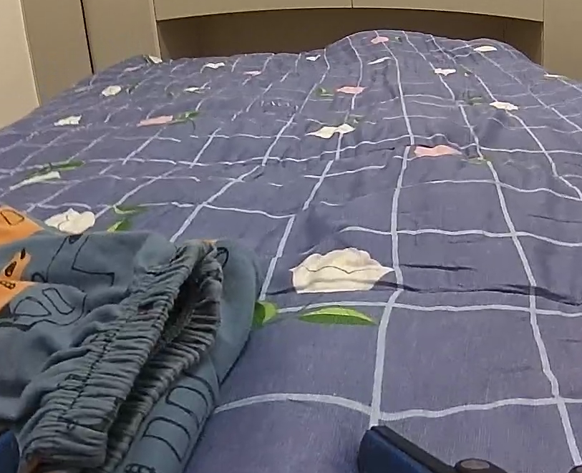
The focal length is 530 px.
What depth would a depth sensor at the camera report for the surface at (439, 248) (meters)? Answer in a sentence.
Relative to the camera, the surface at (439, 248) sits at a depth of 0.265 m.

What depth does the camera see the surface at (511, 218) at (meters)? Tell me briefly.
The depth of the surface at (511, 218) is 0.289 m.

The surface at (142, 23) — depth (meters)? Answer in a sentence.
The z-distance from the camera to the surface at (142, 23) is 1.753 m.

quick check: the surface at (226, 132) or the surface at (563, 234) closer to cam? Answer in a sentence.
Between the surface at (226, 132) and the surface at (563, 234), the one more in the foreground is the surface at (563, 234).

